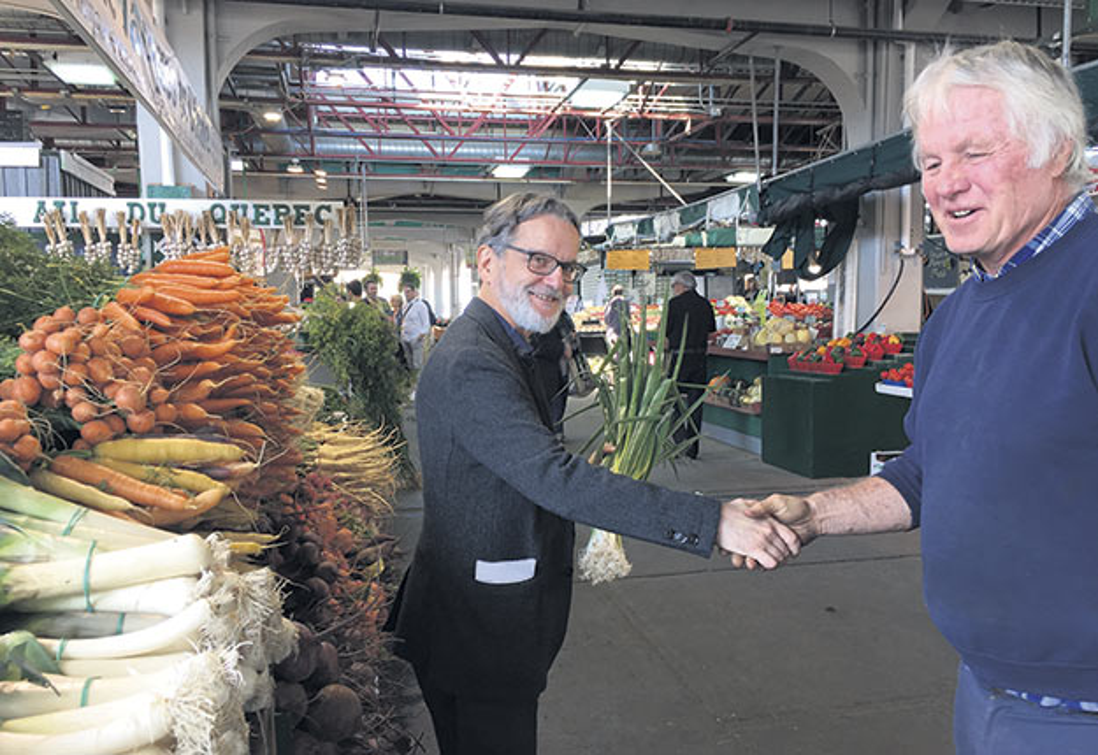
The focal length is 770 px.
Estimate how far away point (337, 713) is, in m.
1.600
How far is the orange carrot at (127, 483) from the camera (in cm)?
136.8
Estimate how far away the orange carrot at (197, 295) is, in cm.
179.0
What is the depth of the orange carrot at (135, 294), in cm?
165.9
